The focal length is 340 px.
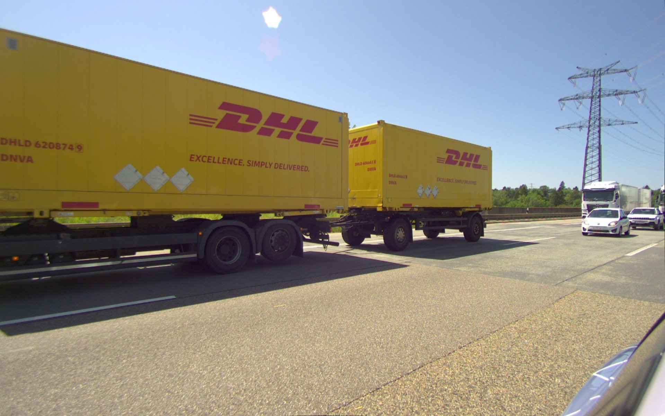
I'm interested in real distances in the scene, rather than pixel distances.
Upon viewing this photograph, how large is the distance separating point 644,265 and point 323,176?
28.0 ft

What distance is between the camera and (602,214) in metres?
19.7

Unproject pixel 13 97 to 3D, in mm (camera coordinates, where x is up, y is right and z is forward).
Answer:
(1532, -4729, 5165)

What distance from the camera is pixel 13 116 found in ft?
16.9

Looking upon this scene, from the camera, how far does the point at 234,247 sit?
25.6 feet

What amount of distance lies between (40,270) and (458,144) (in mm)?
12919

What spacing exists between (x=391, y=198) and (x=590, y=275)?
17.5ft

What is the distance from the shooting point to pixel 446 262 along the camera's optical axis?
29.1 ft

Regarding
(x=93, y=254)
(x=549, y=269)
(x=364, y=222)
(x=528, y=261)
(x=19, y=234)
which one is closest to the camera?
(x=19, y=234)

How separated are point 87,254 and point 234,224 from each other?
10.1 ft

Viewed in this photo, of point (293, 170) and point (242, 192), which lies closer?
point (242, 192)

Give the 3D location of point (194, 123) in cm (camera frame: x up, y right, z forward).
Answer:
(156, -268, 690)

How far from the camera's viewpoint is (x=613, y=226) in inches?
683

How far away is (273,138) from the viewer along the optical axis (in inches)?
318

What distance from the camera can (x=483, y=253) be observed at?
10821 mm

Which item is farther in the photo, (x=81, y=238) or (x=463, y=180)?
(x=463, y=180)

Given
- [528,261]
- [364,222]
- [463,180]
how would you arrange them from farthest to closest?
[463,180]
[364,222]
[528,261]

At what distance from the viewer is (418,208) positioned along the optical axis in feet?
39.0

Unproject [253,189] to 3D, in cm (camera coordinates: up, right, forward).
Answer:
(32, -169, 777)

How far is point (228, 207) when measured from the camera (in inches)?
291

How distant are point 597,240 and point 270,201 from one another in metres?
14.7

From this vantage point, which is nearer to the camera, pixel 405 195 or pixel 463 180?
pixel 405 195

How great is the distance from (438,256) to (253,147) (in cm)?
613
